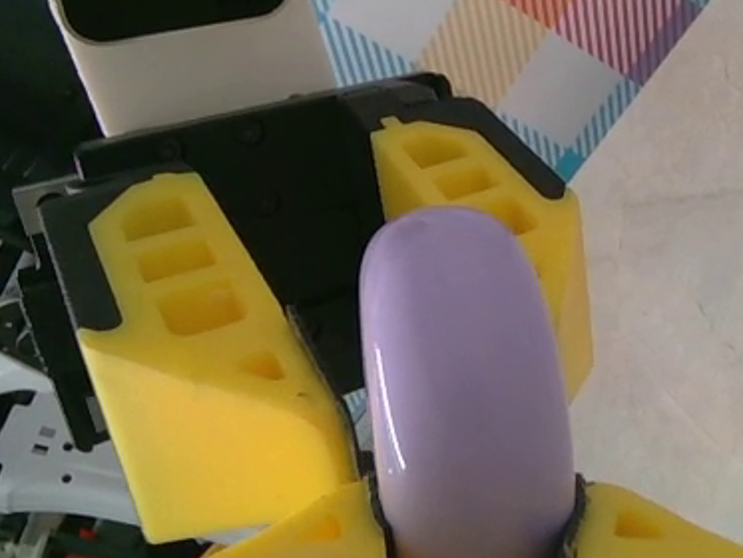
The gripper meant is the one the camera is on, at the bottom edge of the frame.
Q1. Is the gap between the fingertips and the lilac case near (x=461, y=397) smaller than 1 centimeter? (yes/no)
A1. no

